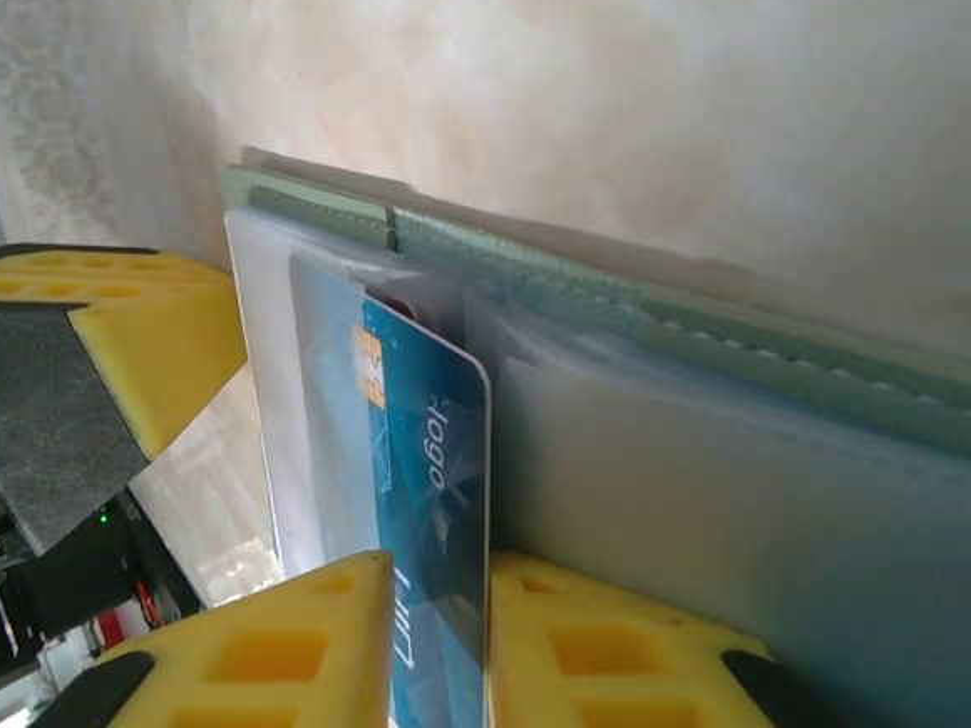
Operator: In a right-to-left scan of the image, is the opened card holder seen at x=653, y=318 met before or after the midpoint? Format: JSON
Robot: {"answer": "before"}
Operator: After exchanging the two side halves of this picture, would the left half contain the part of the opened card holder seen at x=653, y=318? Format: JSON
Robot: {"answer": "yes"}
